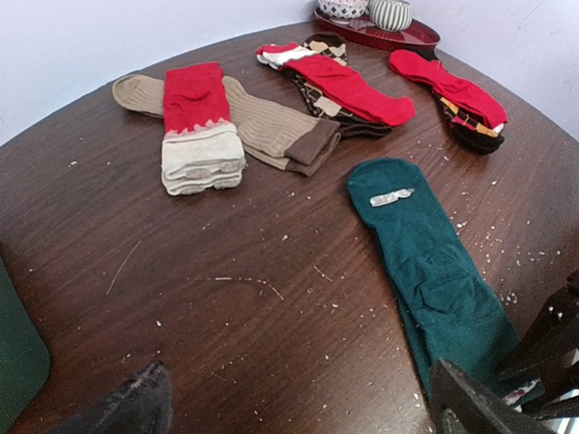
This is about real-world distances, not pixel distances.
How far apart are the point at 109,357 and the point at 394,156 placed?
33.2cm

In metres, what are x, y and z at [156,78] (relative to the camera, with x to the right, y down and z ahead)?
(-0.223, -0.233, 0.407)

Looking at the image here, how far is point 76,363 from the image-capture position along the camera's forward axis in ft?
0.562

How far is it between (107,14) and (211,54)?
0.641 feet

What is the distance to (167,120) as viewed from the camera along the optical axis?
1.030ft

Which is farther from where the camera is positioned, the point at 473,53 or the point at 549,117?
the point at 473,53

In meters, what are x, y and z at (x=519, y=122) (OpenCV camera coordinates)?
(0.394, -0.183, 0.420)

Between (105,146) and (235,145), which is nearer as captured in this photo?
(235,145)

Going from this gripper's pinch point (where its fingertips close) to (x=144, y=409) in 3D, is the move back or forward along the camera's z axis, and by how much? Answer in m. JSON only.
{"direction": "back", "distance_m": 0.023}

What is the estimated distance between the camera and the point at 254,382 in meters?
0.183

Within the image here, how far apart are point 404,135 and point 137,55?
1.471 feet

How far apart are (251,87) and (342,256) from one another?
0.279 metres

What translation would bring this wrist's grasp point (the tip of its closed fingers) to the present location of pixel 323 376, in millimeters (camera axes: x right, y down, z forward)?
(16, 49, 94)

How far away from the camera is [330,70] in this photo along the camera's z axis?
1.272 ft

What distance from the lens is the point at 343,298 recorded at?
0.222 meters

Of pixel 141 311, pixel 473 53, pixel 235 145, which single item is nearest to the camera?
pixel 141 311

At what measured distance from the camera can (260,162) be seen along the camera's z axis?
300mm

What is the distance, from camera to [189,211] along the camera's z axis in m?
0.260

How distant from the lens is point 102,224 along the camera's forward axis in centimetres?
24.4

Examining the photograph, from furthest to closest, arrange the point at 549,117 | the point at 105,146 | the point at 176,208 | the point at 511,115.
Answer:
the point at 549,117 → the point at 511,115 → the point at 105,146 → the point at 176,208

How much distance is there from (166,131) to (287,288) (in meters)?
0.219

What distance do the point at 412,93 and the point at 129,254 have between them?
1.420 feet

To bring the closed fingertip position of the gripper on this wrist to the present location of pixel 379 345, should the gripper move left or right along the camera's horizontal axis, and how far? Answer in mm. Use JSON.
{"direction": "right", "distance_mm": 58}

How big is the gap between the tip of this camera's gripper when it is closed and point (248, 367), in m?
0.109

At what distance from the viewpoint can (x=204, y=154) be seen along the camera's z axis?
0.281 metres

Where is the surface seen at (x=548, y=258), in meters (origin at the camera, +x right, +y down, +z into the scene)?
(0.276, 0.036, 0.256)

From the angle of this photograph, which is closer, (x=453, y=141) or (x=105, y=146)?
(x=105, y=146)
